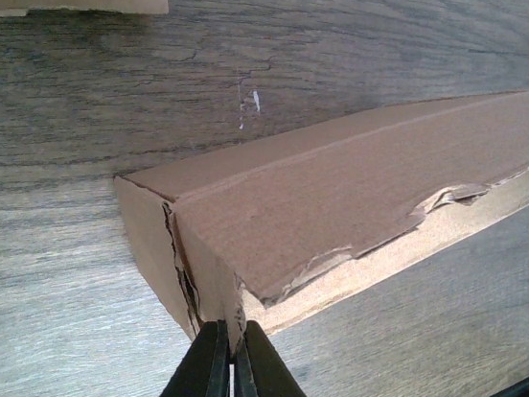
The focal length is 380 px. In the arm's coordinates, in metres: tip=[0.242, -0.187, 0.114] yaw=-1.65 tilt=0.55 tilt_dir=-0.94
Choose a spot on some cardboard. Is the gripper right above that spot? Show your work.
Cardboard: pixel (256, 219)
Going straight down, the gripper lands at: (198, 310)
Offset right in the image ≈ 0.007 m
Offset up in the image ≈ 0.031 m
Image right, in the arm's axes = (cos(yaw), sin(yaw)) = (cos(-1.65), sin(-1.65)) = (-0.079, -0.997)
Image up, in the arm's axes = (-sin(yaw), cos(yaw)) = (0.997, -0.079)
Move = offset right × image right + offset up × image up = 0.007 × (-0.079, -0.997) + 0.031 × (0.997, -0.079) = (0.030, -0.009) m
New position = tip + move = (0.242, -0.187) + (0.030, -0.009) = (0.272, -0.196) m
Distance to move = √(0.030² + (-0.009)²) = 0.031 m
Lined up (within 0.02 m)? 0.031 ≥ 0.02, so no
